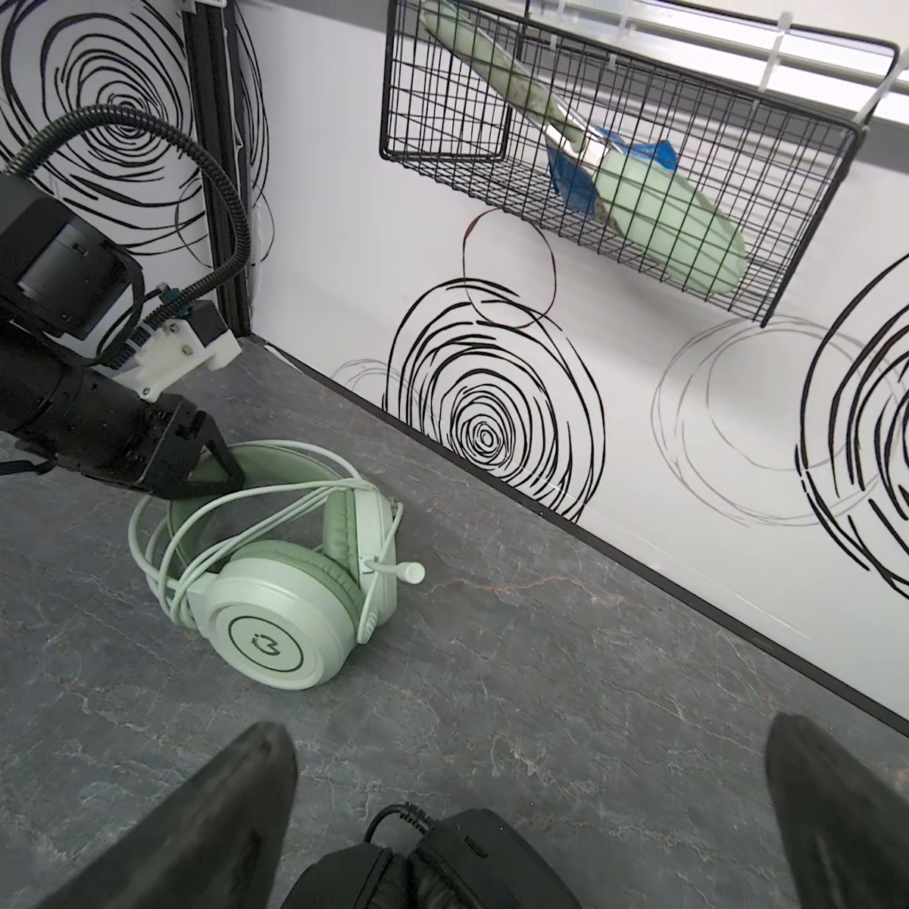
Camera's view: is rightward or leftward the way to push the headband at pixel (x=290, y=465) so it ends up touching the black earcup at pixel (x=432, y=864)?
Rightward.

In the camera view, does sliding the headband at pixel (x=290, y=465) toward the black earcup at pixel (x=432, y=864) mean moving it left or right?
Right.

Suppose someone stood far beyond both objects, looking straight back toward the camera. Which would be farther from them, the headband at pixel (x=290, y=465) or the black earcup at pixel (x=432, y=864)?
The black earcup.

